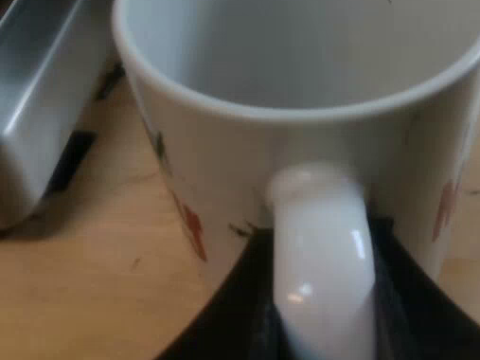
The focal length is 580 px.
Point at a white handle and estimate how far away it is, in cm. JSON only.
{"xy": [323, 248], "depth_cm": 9.2}
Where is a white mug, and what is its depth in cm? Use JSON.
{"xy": [306, 49], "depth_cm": 16.9}
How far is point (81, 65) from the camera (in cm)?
26.0
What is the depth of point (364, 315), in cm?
8.6
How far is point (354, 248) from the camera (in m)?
0.093
